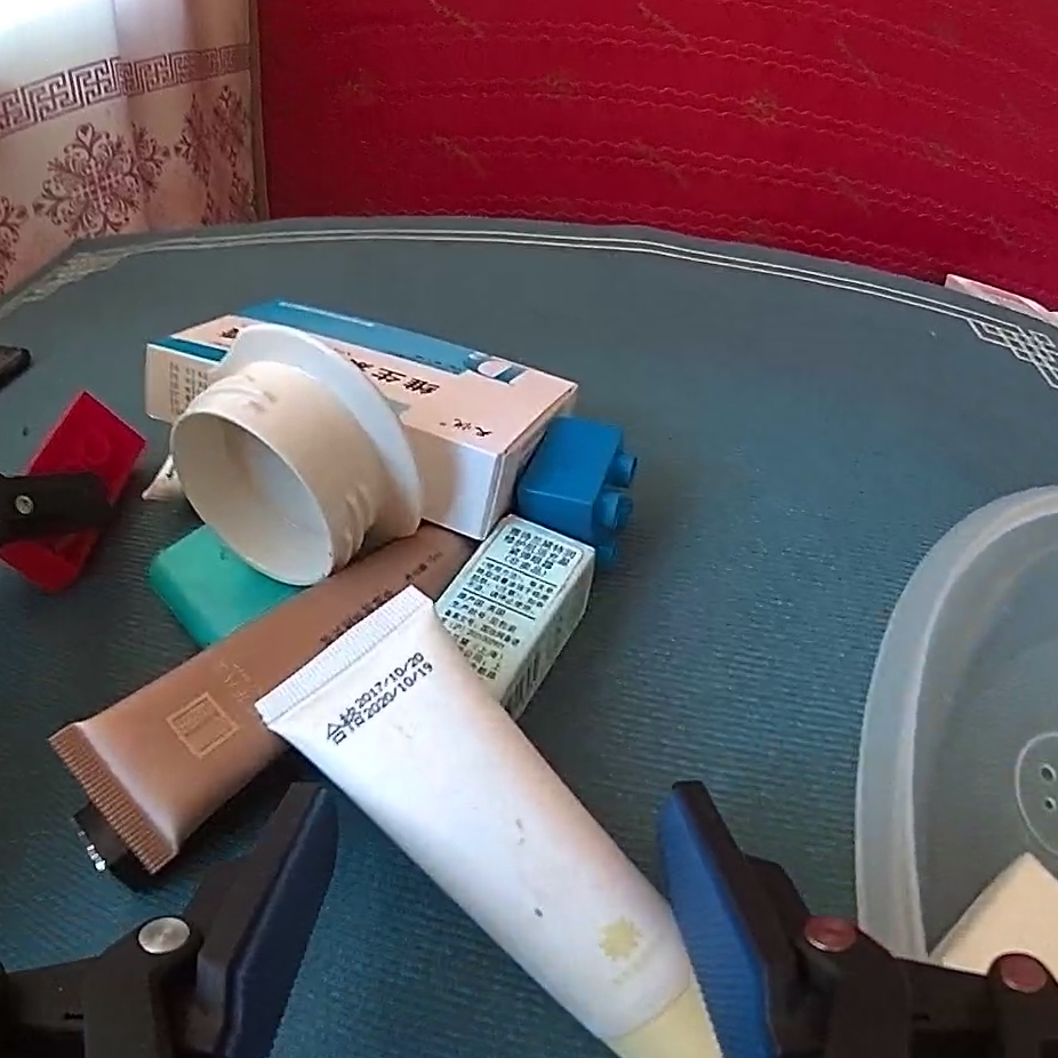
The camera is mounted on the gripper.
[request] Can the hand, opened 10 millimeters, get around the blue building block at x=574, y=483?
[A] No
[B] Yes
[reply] A
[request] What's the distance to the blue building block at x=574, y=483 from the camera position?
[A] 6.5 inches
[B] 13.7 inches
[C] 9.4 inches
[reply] A
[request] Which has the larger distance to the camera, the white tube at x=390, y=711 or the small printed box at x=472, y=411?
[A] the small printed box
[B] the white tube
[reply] A
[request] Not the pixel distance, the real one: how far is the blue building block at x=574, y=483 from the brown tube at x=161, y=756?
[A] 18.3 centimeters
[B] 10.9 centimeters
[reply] B
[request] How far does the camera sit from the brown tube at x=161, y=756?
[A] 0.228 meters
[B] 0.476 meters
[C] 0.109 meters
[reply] C
